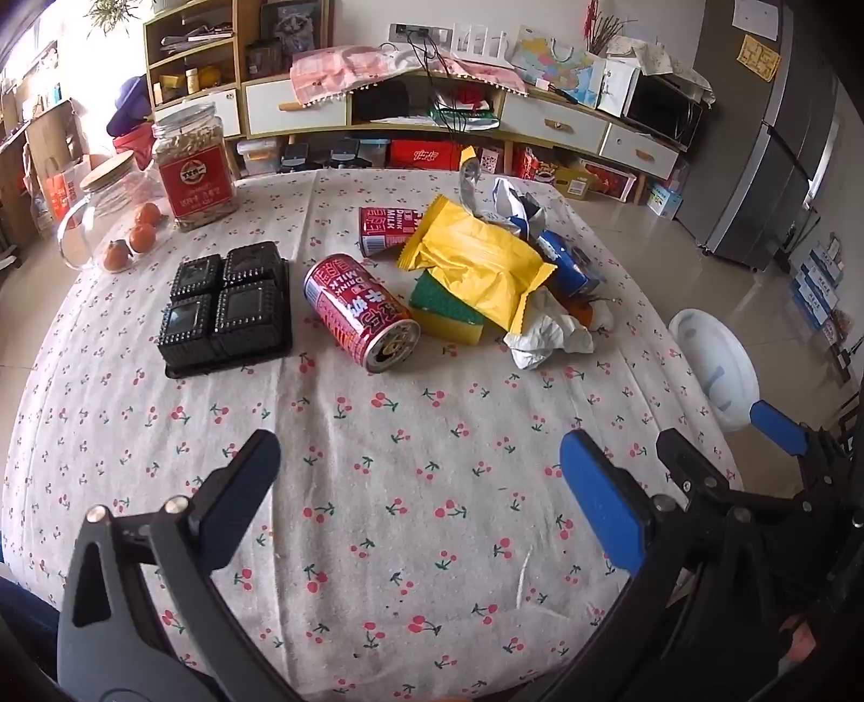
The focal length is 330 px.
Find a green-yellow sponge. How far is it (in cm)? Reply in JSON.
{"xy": [442, 315], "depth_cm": 25.7}
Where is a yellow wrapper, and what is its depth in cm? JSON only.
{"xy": [490, 269], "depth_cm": 22.4}
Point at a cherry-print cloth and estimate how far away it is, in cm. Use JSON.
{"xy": [421, 552], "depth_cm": 17.2}
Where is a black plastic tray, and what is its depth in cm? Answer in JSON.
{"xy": [283, 349], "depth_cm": 25.1}
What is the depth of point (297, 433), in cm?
21.2
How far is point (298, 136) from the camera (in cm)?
101.5
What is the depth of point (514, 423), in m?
0.235
